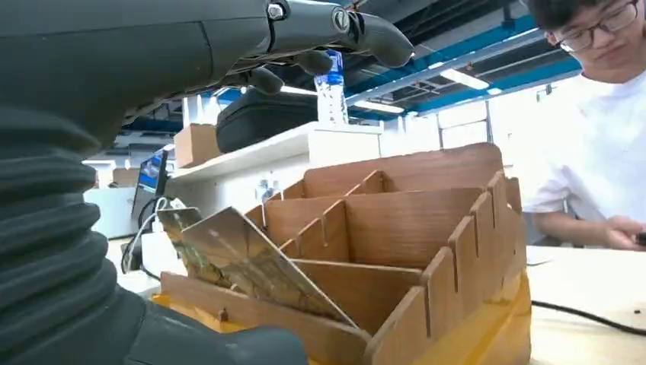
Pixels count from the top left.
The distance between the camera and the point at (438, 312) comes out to 12.8 centimeters.
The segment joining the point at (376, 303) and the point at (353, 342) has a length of 3.9 centimeters.
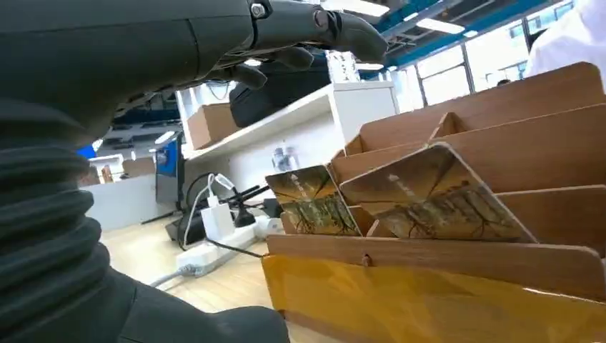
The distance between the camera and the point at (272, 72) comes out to 69.3 centimeters.
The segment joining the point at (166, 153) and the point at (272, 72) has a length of 91.4 centimeters.
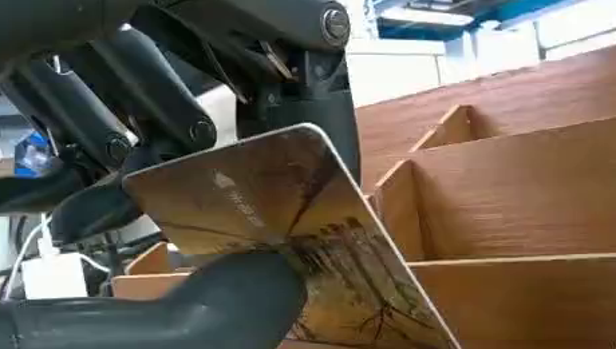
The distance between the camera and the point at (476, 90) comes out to 24.5 centimeters.
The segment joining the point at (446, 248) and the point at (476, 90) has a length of 7.4 centimeters.
